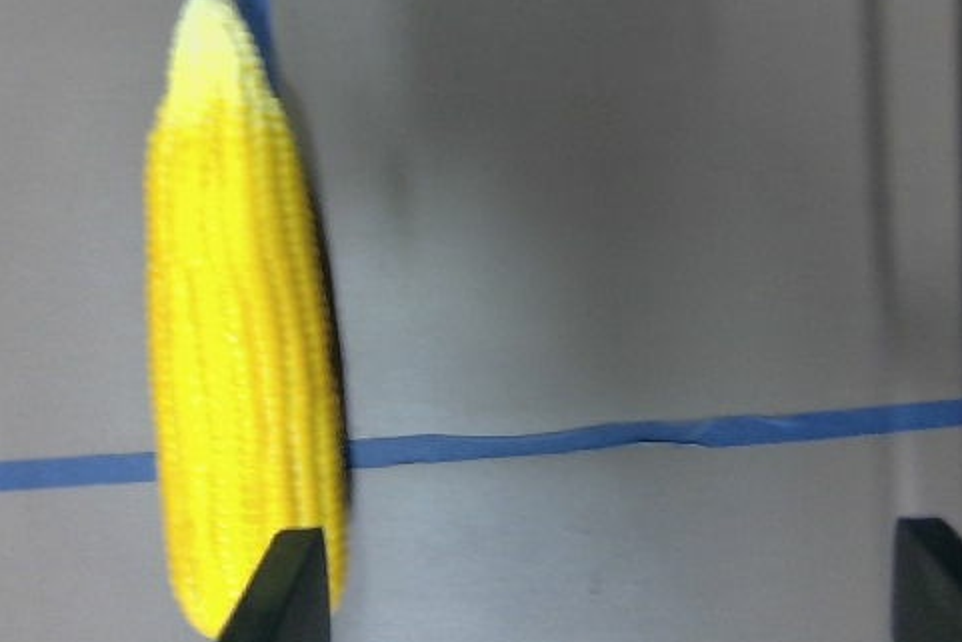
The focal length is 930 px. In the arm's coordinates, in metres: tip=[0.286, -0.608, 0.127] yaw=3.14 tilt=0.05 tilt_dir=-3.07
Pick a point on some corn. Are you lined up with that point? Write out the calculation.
Corn: at (247, 369)
Where the gripper would land: (547, 335)
Error right in the picture ≈ -0.088 m
Error up in the picture ≈ 0.005 m (as if seen from straight overhead; perspective puts the point's pixel below the landing spot)
Picture right, in the arm's axes = (cos(yaw), sin(yaw)) = (cos(3.14), sin(3.14)) = (-1.000, 0.002)
Picture up, in the arm's axes = (-sin(yaw), cos(yaw)) = (-0.002, -1.000)
Move = error right * picture right + error up * picture up = -0.088 * (-1.000, 0.002) + 0.005 * (-0.002, -1.000) = (0.088, -0.005) m
Goal = tip + move = (0.286, -0.608) + (0.088, -0.005) = (0.374, -0.613) m
Distance to move = sqrt(0.088^2 + (-0.005)^2) = 0.088 m
Lined up (within 0.02 m)? 0.088 >= 0.02, so no
